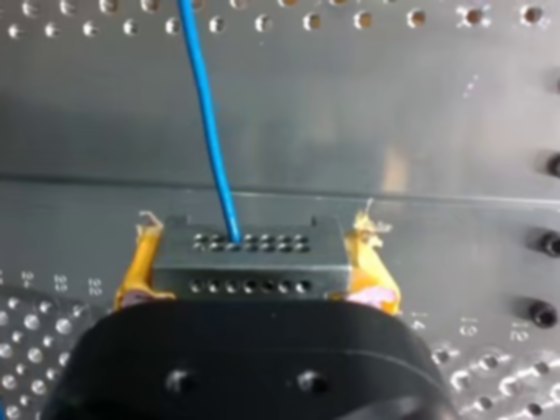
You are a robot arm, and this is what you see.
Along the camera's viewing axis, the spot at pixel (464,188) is 217 mm out.
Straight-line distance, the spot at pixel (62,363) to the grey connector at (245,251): 215 mm.
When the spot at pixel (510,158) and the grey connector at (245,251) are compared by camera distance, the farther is the spot at pixel (510,158).
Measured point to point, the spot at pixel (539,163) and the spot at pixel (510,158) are 11 mm apart.
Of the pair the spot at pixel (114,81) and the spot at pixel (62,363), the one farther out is the spot at pixel (62,363).
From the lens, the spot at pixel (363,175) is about 224 mm away.
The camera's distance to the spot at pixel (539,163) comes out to 209 mm.
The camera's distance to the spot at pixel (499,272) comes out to 222 mm.
